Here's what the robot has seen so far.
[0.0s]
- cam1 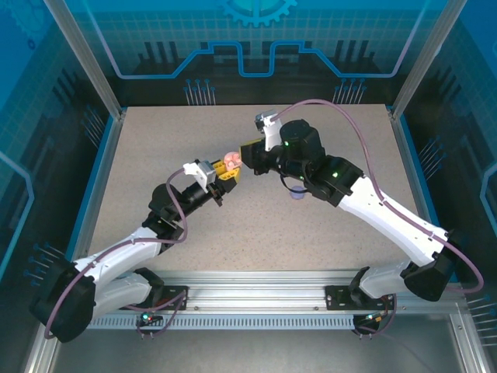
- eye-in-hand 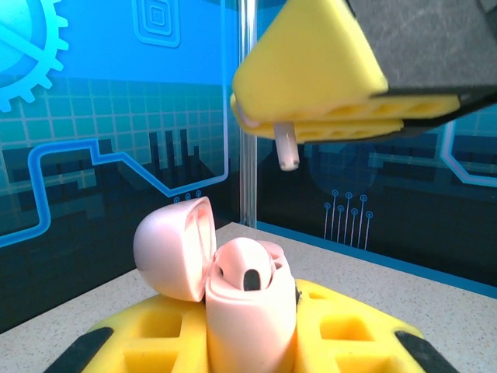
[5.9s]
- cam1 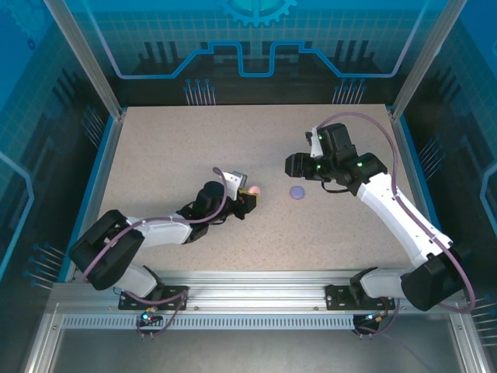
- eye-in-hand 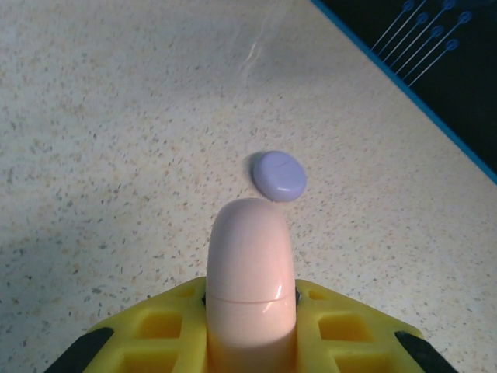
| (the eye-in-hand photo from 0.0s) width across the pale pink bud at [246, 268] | 1.3cm. |
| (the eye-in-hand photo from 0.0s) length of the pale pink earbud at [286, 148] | 1.4cm. |
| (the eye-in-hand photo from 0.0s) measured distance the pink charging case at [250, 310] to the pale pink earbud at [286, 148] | 4.9cm. |
